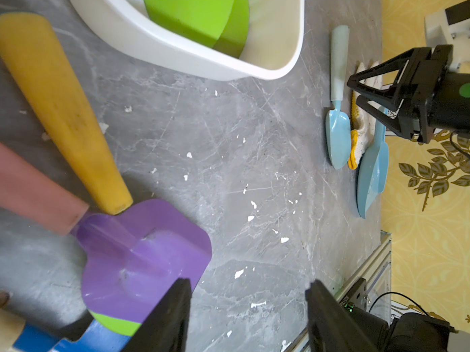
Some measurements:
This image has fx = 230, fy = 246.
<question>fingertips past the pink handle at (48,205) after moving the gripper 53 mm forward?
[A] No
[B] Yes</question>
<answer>[B]</answer>
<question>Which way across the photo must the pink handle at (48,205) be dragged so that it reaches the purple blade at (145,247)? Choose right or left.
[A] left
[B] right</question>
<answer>[B]</answer>
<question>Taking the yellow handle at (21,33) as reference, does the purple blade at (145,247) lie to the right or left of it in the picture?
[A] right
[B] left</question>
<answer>[A]</answer>
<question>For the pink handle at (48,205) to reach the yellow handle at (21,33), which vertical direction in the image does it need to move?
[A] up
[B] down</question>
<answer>[A]</answer>
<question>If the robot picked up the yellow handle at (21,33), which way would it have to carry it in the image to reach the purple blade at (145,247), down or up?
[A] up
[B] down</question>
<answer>[B]</answer>
